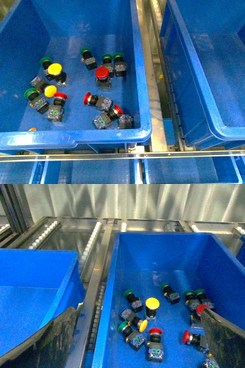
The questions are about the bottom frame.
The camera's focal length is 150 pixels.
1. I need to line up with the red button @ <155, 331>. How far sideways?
8.1 centimeters to the right
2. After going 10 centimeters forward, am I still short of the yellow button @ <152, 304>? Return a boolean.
True
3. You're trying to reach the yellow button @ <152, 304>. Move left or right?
Right
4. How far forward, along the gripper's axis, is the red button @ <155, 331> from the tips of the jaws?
21.4 centimeters
